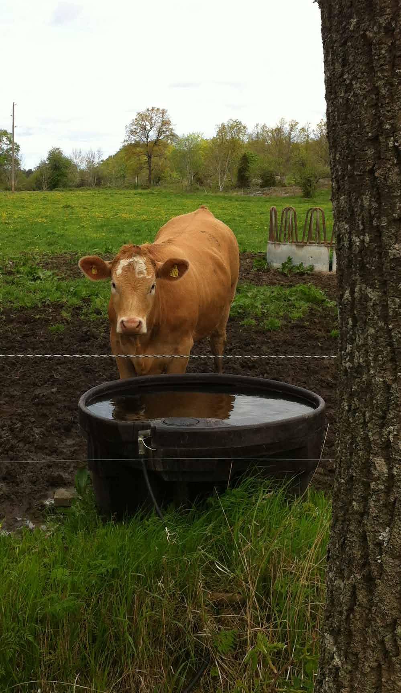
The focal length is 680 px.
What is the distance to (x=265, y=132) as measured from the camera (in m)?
73.7

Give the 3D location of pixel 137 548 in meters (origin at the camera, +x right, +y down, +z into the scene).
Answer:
(-0.27, 0.86, 2.90)

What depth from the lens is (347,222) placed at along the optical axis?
1815mm

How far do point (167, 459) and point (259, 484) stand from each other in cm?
48

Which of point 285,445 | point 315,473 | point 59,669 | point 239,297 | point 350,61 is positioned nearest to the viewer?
point 350,61

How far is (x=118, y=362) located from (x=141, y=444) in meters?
2.31

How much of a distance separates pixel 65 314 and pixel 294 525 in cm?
650

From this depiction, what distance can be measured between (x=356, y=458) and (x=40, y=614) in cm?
143

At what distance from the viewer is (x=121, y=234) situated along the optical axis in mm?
19953

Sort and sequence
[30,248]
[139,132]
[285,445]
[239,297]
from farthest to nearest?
[139,132] > [30,248] > [239,297] > [285,445]

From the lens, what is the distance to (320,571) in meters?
2.74

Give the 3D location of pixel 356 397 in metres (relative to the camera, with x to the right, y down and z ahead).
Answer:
(0.43, 0.14, 1.86)

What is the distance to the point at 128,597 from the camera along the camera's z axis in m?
2.66

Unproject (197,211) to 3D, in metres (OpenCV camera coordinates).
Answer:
(-0.03, -1.58, 7.94)

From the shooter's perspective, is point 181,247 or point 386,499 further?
point 181,247

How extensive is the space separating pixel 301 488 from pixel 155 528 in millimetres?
829

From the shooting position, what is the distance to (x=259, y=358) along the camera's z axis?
7.31 meters

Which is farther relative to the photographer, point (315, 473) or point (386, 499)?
point (315, 473)

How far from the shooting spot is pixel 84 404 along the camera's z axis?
142 inches

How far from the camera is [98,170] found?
7931 centimetres

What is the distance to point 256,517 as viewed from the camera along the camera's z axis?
3.02m

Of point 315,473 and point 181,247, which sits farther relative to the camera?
point 181,247

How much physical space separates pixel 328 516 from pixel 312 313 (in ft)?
21.1
